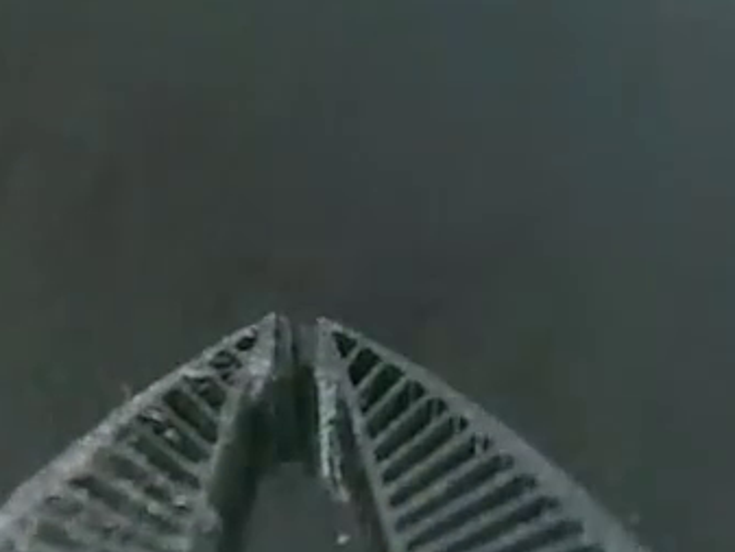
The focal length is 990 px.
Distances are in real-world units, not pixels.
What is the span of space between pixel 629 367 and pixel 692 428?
2.3cm

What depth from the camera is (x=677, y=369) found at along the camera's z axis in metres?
0.290

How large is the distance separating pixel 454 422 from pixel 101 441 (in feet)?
0.118

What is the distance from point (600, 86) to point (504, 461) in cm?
27.3

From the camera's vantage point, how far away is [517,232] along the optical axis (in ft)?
0.989

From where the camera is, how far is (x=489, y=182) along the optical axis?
310mm

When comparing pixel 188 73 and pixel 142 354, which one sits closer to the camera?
pixel 142 354

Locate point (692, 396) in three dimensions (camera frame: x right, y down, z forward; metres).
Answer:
(0.092, 0.033, 0.286)

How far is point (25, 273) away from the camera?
25.0 centimetres

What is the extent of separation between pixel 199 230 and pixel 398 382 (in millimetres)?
170

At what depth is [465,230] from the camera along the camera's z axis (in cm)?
29.7

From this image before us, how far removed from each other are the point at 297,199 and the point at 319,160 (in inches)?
0.67

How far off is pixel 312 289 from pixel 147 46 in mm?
97

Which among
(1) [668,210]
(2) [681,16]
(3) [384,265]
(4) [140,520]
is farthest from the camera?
(2) [681,16]

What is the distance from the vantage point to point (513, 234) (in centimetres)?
30.0

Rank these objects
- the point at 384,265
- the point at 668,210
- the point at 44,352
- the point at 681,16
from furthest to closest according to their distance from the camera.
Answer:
the point at 681,16 → the point at 668,210 → the point at 384,265 → the point at 44,352

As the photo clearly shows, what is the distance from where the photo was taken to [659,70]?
0.363 meters

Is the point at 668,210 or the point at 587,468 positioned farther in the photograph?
the point at 668,210

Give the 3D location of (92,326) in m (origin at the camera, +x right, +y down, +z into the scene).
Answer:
(-0.068, 0.012, 0.248)

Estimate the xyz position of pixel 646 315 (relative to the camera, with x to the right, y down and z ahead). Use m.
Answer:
(0.083, 0.011, 0.298)

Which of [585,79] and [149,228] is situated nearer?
[149,228]

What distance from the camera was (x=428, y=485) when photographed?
0.318 ft

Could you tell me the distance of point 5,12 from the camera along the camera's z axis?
0.968 feet
